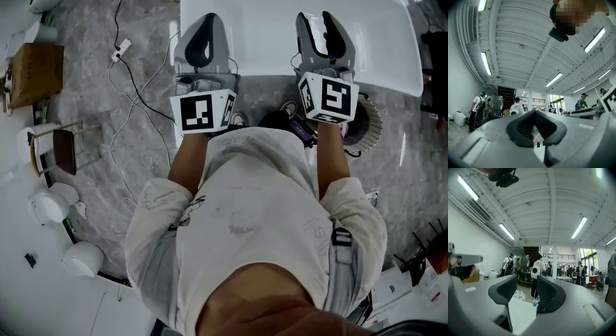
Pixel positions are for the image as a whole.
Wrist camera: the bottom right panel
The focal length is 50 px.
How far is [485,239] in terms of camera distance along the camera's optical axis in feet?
6.51

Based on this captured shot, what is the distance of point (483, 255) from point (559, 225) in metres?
3.92

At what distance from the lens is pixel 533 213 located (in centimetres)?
146.5

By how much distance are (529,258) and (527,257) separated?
0.941 ft

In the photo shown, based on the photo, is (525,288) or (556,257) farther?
(556,257)

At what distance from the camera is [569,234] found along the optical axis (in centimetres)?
212.9

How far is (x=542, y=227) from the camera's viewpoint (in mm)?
2079

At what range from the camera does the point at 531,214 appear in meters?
1.49

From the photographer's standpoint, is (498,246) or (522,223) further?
(498,246)

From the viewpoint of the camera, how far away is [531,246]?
3511mm

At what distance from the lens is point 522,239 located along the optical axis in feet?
8.19

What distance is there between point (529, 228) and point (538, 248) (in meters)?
1.93

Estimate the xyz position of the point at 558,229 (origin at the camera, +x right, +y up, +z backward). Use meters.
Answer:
(1.209, 1.005, -2.002)

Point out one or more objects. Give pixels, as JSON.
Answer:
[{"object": "ceiling lights", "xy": [579, 228]}]

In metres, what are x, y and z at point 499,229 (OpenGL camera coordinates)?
(-1.779, 1.260, -2.261)

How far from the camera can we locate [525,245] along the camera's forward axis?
11.410ft

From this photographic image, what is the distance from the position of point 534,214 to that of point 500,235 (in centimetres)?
255.2

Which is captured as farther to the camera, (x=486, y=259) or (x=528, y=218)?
(x=486, y=259)
